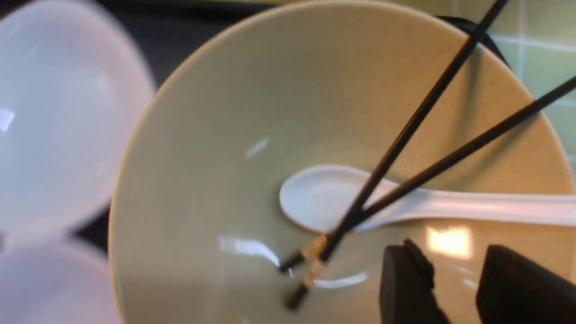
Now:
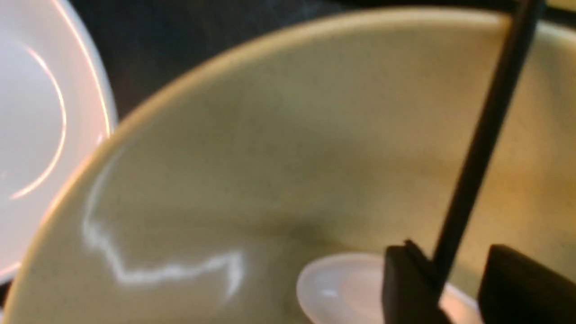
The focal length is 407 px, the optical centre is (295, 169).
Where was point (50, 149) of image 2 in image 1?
[97, 160]
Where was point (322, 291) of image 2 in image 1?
[297, 218]
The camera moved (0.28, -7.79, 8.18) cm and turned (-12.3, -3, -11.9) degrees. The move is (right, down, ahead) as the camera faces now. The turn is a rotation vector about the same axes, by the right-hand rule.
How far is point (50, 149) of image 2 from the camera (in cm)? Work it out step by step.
Same point in image 1: (97, 160)
Lens distortion: small
Without the rotation = (97, 160) rotated by (12.3, 3, 11.9) degrees = (131, 33)
Parallax in y = 33 - 149 = -116 px
Pixels from centre = 33 - 169 = -136 px
Depth = (focal length * move down - pixels from centre * move ahead) / parallax = (407 * (-7.79) - (-136) * 8.18) / (-116) = (-3170.53 - (-1112.48)) / (-116) = -2058.05 / (-116) = 17.7 cm
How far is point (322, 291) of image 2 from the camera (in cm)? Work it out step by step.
Same point in image 1: (297, 218)
Lens distortion: small
Without the rotation = (297, 218) rotated by (12.3, 3, 11.9) degrees = (317, 132)
Parallax in y = 132 - 291 = -159 px
Pixels from centre = 132 - 169 = -37 px
Depth = (focal length * move down - pixels from centre * move ahead) / parallax = (407 * (-7.79) - (-37) * 8.18) / (-159) = (-3170.53 - (-302.66)) / (-159) = -2867.87 / (-159) = 18.0 cm
